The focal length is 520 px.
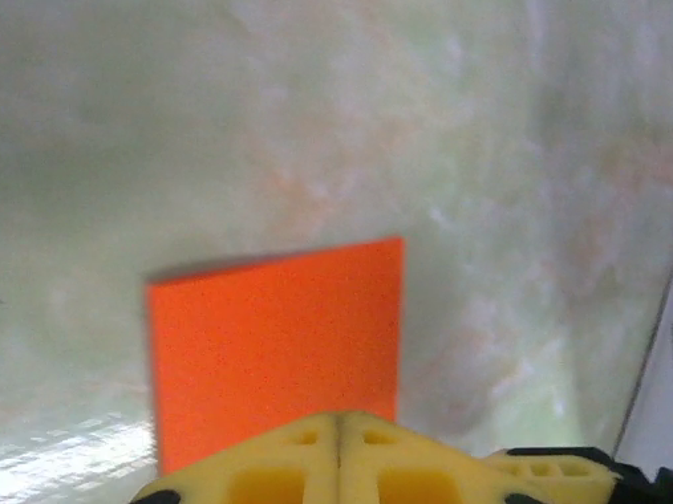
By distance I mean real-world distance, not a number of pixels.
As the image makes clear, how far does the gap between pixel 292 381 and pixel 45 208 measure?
95mm

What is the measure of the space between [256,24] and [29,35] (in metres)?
0.06

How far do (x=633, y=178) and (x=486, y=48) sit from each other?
6.70 inches

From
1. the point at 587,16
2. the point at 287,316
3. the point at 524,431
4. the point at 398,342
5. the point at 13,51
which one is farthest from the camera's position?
the point at 524,431

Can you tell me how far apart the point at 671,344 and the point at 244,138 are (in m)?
0.37

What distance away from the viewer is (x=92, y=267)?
5.07 inches

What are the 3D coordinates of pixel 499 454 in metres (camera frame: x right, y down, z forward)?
(0.065, 0.080, 0.207)

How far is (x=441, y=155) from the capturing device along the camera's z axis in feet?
0.67

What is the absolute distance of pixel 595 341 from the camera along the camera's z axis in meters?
0.33

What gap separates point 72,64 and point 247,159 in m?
0.05

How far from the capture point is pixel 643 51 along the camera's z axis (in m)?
0.29

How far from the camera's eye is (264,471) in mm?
72

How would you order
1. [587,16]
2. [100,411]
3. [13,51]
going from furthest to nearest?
[587,16]
[100,411]
[13,51]

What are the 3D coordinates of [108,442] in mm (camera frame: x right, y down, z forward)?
(-62, 51, 140)

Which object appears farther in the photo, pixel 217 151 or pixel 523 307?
pixel 523 307

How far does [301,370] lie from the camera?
179 millimetres

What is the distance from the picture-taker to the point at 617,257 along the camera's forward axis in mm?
328

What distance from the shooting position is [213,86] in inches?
5.48

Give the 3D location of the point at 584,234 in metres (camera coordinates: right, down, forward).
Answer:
(0.140, -0.010, 0.293)

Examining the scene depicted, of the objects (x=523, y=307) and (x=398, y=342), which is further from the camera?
(x=523, y=307)

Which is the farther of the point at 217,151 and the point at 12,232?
the point at 217,151

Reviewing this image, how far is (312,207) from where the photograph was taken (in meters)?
0.17
